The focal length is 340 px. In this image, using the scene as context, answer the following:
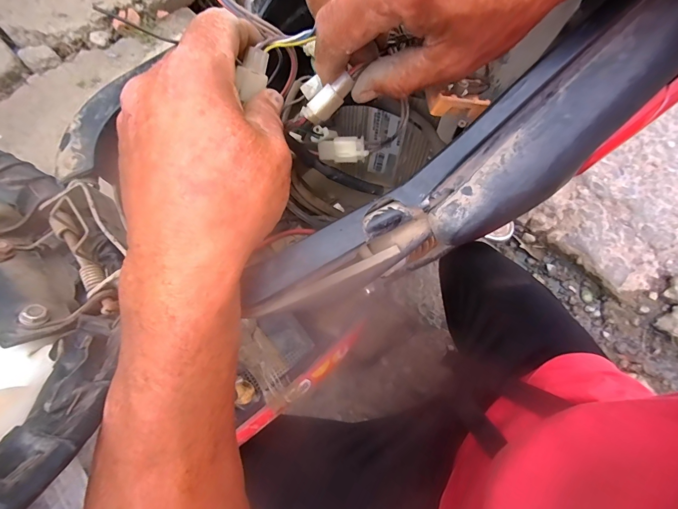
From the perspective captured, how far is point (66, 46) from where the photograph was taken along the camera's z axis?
1119 millimetres

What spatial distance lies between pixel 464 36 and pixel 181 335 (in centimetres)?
18.4

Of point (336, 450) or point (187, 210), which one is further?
point (336, 450)

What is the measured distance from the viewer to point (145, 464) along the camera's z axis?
14.5 centimetres

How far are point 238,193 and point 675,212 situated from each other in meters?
1.29

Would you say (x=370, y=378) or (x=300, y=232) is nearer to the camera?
(x=300, y=232)

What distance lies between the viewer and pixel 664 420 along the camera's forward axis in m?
0.21

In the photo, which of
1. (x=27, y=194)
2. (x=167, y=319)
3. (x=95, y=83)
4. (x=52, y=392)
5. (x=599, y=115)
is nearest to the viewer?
(x=167, y=319)

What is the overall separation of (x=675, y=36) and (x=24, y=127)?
141.2cm

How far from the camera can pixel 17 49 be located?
1.11 m

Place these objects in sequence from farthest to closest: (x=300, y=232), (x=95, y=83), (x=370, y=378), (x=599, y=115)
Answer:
(x=95, y=83) > (x=370, y=378) > (x=300, y=232) > (x=599, y=115)

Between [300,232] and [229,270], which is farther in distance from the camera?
[300,232]

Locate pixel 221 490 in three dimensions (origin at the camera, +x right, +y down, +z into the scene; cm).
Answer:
(-6.1, 12.3, 17.7)

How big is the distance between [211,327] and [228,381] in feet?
0.13

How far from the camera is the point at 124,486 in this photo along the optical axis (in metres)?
0.15

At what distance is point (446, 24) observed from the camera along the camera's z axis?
0.504ft

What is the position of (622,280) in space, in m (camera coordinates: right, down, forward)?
(0.753, 0.069, 0.901)

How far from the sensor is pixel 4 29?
3.681 ft

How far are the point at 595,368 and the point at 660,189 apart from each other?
825 mm

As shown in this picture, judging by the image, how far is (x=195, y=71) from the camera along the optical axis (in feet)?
0.47

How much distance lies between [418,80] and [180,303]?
0.17m

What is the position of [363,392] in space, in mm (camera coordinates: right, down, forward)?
(59, 325, 801)

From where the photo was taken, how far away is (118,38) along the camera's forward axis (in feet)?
3.82
